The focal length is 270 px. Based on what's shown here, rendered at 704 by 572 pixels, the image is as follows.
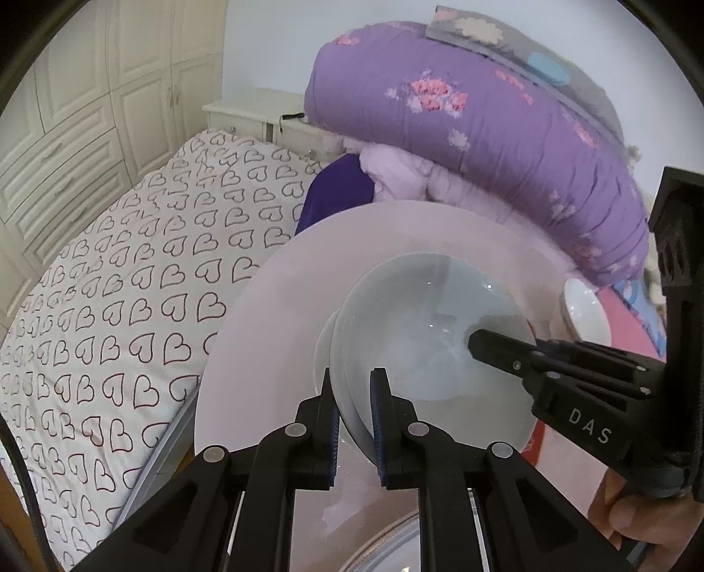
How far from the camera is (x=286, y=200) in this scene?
89.1 cm

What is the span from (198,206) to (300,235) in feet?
2.47

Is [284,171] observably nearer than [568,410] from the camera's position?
No

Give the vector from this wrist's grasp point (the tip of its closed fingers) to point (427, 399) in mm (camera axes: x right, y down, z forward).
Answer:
(43, 17, 21)

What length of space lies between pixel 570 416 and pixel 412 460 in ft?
0.18

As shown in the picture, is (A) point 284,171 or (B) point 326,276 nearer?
(B) point 326,276

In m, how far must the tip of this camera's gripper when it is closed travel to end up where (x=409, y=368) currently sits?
0.04

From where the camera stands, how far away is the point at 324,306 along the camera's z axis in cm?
25.5

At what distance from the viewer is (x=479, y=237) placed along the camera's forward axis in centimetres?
36.5

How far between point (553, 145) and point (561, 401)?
57.5 cm

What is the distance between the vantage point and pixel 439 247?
332 millimetres

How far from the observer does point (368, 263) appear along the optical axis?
0.29 m

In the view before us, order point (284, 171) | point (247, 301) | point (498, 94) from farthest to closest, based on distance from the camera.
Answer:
point (284, 171) > point (498, 94) > point (247, 301)

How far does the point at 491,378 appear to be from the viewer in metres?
0.15

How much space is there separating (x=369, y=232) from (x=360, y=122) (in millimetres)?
369

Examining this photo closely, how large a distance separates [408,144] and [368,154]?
0.11m

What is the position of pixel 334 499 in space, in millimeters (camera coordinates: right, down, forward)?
(-15, 145, 174)

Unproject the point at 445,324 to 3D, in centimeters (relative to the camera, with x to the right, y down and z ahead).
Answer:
(5.5, 0.9, 16.1)

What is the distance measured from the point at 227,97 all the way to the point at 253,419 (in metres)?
1.59

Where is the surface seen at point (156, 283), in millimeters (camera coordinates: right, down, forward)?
(-563, -77, 636)

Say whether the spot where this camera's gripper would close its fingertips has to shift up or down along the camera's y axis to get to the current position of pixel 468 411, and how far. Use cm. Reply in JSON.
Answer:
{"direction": "down", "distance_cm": 2.5}

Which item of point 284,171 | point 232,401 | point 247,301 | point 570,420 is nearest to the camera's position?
point 570,420

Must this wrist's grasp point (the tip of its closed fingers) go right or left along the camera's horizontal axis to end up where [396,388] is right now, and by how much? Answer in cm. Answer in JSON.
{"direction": "right", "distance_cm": 2.4}

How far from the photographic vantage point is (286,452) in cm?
6.8

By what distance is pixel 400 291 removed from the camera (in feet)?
0.47

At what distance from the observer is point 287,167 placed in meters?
0.95

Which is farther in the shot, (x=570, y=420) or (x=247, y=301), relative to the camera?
(x=247, y=301)
